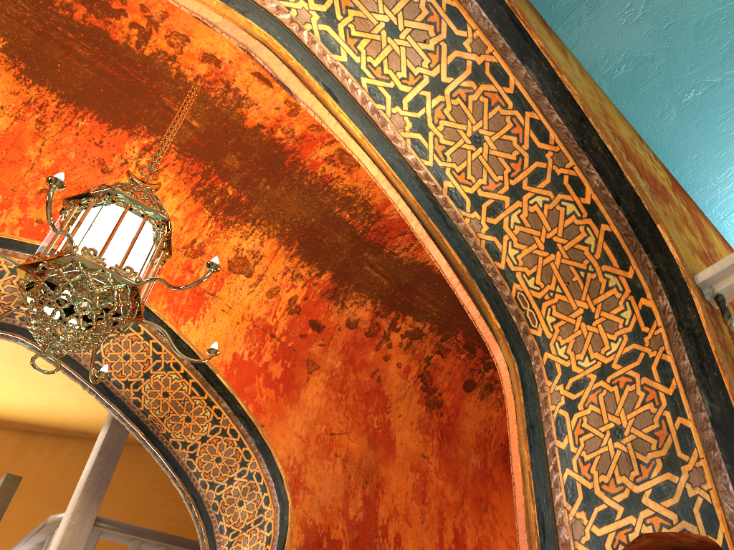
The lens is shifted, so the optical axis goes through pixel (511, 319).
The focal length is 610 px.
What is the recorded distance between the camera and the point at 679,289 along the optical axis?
2927mm

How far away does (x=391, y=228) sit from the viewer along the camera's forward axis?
524cm

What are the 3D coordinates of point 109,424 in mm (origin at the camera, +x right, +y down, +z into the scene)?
(-4384, 1149, 6640)

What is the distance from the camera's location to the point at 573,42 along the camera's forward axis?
3396 mm

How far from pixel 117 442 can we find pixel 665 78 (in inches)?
258

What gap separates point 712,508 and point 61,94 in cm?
462

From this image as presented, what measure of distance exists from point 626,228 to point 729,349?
81 centimetres

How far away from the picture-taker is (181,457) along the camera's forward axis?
4.89m

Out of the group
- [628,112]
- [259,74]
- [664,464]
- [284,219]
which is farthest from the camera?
[284,219]

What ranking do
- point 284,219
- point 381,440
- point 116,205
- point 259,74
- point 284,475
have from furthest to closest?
point 381,440 > point 284,219 > point 284,475 > point 259,74 > point 116,205

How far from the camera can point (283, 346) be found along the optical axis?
498cm

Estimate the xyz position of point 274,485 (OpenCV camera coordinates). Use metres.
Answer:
(-1.75, 1.23, 4.50)

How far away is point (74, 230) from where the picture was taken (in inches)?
106

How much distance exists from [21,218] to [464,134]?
9.60 feet

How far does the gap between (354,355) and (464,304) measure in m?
2.24

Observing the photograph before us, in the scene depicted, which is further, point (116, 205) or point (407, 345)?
point (407, 345)

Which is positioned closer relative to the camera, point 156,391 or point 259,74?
point 259,74

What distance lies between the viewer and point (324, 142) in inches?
178

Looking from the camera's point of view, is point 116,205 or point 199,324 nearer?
point 116,205

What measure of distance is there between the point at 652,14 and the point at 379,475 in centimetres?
393

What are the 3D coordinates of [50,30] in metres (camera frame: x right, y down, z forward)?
(-2.92, -1.79, 3.80)

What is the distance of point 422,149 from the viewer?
3.36 metres

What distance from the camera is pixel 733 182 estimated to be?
13.9 ft
